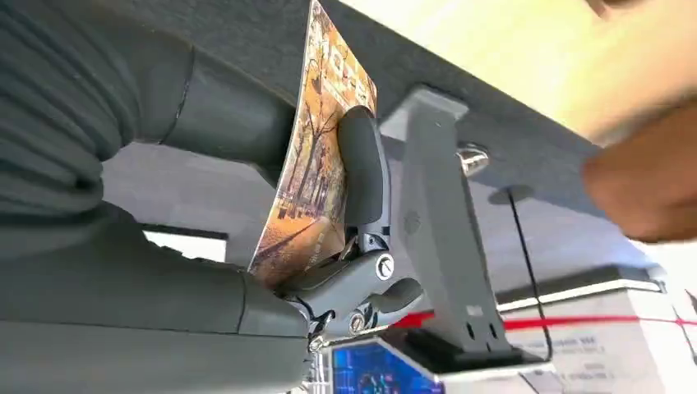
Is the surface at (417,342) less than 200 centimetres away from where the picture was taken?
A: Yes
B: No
A: Yes
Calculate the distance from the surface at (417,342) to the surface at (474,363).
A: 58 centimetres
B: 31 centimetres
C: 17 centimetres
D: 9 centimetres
C: 17 centimetres
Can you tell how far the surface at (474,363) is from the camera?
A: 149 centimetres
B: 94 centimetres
B: 94 centimetres
